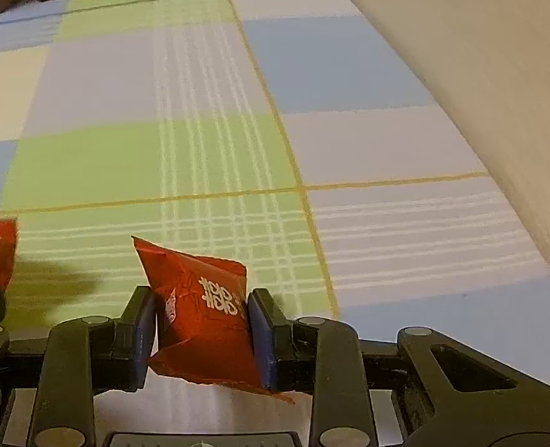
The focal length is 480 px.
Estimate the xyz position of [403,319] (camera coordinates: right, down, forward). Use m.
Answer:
(0.060, 0.044, 0.215)

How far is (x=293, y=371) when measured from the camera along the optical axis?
10.0 cm

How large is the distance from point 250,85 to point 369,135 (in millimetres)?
97

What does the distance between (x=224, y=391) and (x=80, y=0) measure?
45.5 cm

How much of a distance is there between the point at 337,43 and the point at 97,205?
0.244 metres

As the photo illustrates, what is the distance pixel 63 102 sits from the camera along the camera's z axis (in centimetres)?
32.9

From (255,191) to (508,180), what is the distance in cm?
15.4

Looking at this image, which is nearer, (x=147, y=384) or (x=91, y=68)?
(x=147, y=384)

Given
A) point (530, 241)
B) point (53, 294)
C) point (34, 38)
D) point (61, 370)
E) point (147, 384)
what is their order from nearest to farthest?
1. point (61, 370)
2. point (147, 384)
3. point (53, 294)
4. point (530, 241)
5. point (34, 38)

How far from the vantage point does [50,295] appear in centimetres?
21.7

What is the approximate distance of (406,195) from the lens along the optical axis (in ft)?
0.882

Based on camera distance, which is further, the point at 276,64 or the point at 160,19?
the point at 160,19

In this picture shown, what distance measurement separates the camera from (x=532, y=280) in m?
0.229

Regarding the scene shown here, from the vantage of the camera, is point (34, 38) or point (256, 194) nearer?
point (256, 194)

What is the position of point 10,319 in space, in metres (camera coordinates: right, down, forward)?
(-0.125, 0.049, 0.205)

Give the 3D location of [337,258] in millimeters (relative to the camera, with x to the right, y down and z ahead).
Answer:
(31, 17, 239)

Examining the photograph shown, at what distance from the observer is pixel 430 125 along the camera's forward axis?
31.4cm

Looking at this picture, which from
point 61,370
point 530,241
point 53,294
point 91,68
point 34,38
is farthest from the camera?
point 34,38

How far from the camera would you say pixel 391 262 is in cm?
23.7

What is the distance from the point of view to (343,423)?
0.065 m

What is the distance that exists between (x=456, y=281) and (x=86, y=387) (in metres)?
0.200

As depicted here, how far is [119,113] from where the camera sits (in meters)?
0.317

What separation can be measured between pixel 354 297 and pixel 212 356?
4.31 inches
